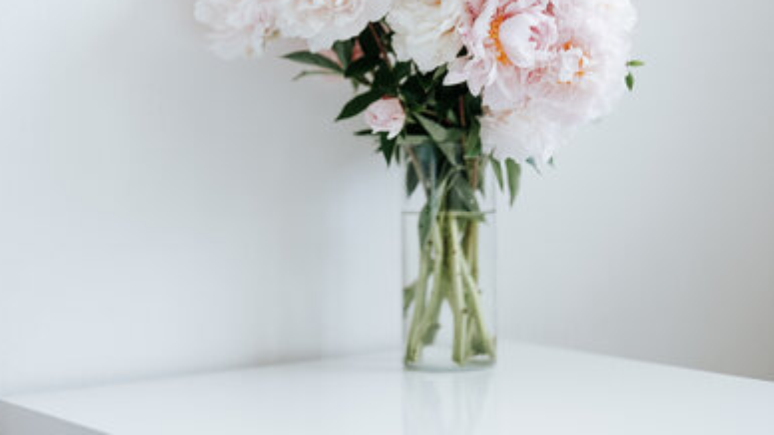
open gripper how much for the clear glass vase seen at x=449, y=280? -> 0.09 meters
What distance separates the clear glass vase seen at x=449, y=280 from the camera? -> 1.89 meters
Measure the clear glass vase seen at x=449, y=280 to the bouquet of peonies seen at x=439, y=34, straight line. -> 0.28 meters
